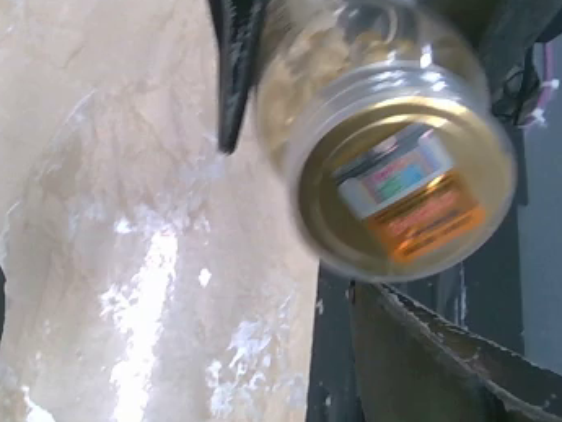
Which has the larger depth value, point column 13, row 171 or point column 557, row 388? It would be point column 13, row 171.
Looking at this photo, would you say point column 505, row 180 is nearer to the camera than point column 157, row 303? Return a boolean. true
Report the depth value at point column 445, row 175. 11.5 centimeters, roughly.
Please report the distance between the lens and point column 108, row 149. Depth: 35.1 centimeters.
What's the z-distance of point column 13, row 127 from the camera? 32.8 centimeters or so.
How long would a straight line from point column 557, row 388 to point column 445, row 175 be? Roughly 4.1 centimeters in a straight line.
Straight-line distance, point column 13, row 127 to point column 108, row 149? It's about 5.3 centimeters.
